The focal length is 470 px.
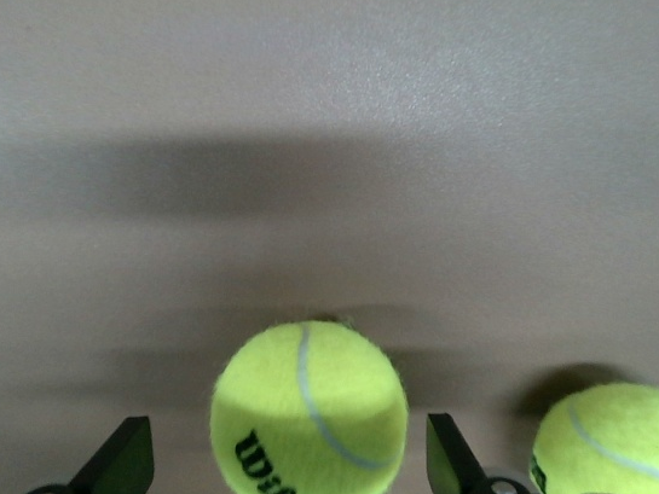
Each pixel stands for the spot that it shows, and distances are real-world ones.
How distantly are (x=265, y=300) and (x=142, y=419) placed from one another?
61mm

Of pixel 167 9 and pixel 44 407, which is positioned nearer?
pixel 167 9

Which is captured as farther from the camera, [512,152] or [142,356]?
[142,356]

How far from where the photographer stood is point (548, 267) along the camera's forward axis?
17.6 cm

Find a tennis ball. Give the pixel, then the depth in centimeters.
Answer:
(307, 430), 12.9 centimeters

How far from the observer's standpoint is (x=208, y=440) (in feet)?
0.647

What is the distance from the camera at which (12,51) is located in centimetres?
16.3

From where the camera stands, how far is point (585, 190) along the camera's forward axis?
17.0 cm

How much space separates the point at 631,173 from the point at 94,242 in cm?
20.0

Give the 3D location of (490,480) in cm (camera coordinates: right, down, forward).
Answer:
(3.9, 5.6, 11.1)

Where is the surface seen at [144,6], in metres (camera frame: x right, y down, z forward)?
(-0.063, -0.082, 0.159)

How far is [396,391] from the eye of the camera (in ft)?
0.486

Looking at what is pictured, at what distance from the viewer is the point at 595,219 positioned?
0.172 metres

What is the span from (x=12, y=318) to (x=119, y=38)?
4.69 inches

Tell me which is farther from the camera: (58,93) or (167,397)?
(167,397)

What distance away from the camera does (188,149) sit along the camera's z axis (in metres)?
0.170

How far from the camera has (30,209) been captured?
17.6 centimetres

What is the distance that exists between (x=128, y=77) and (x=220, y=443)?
0.419ft
